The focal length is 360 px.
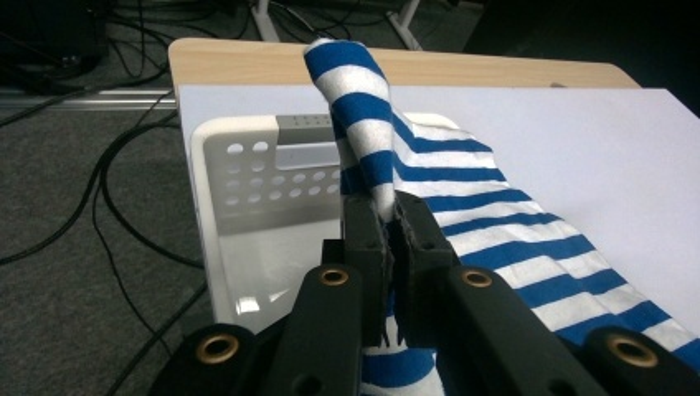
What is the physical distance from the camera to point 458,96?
16.54 inches

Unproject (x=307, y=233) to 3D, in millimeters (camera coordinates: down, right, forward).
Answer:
(25, -30, 251)

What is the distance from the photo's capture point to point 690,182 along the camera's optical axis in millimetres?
470

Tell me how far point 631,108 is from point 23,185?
130.0 centimetres

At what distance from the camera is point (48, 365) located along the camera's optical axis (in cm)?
70.7

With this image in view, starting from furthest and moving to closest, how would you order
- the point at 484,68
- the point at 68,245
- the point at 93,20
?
1. the point at 93,20
2. the point at 68,245
3. the point at 484,68

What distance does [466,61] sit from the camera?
0.518 m

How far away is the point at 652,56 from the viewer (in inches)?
41.78

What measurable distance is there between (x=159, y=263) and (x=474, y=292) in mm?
963

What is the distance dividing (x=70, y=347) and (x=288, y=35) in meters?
1.355

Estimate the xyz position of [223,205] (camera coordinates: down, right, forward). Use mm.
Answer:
(4, -79, 225)

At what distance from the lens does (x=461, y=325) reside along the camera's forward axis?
0.063 metres

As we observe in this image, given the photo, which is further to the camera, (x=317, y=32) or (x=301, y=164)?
(x=317, y=32)

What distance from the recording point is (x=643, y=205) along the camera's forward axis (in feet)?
1.335

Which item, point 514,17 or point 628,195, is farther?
point 514,17

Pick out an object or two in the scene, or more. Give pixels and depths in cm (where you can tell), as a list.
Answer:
- basket [248,190]: 22.6 cm
- cloth [461,205]

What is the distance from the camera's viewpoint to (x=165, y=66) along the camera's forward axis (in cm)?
124.4

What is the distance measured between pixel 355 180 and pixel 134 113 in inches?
48.28
